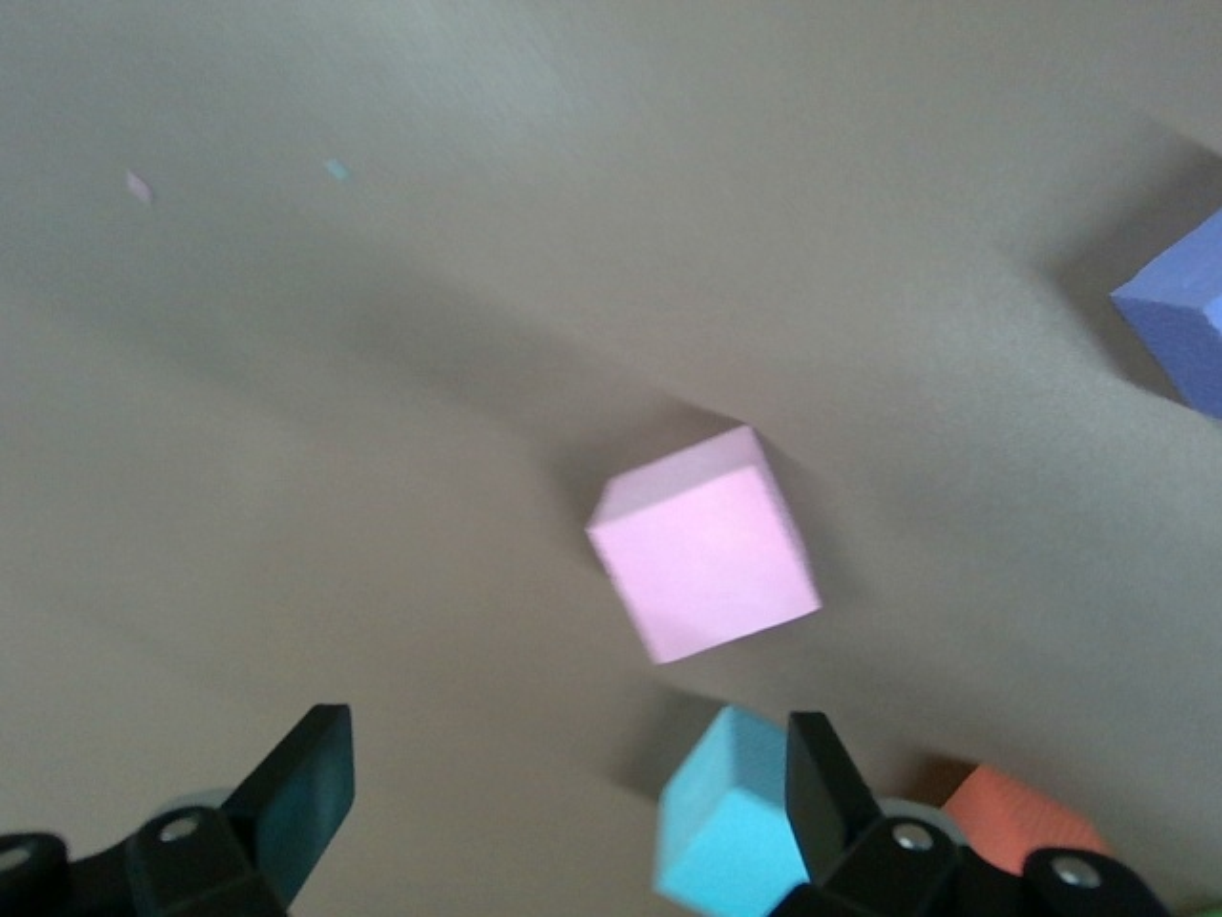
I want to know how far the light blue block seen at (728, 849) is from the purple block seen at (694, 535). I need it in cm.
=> The purple block seen at (694, 535) lies at a distance from the light blue block seen at (728, 849) of about 14.0cm.
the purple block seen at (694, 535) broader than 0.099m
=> No.
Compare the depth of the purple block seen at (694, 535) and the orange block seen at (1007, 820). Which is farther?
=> In this photo, of the purple block seen at (694, 535) and the orange block seen at (1007, 820), the more distant one is the orange block.
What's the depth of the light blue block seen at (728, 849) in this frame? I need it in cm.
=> The range from the camera to the light blue block seen at (728, 849) is 30.3cm.
